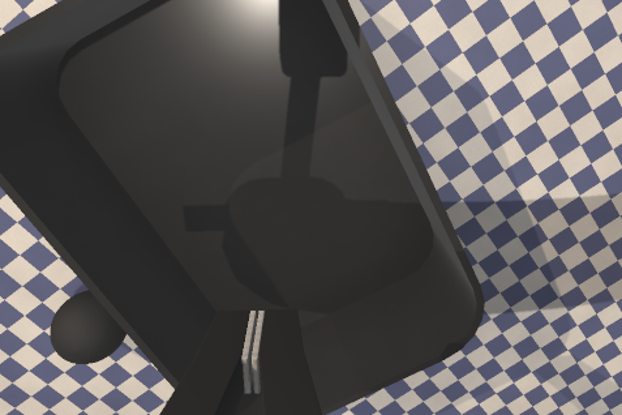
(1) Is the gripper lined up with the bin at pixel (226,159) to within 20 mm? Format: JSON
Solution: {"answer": false}
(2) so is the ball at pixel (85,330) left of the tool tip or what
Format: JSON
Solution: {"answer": true}
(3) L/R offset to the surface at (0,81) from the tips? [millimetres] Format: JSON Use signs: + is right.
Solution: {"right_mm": -109}
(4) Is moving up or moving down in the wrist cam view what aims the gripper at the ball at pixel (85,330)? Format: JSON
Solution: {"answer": "down"}
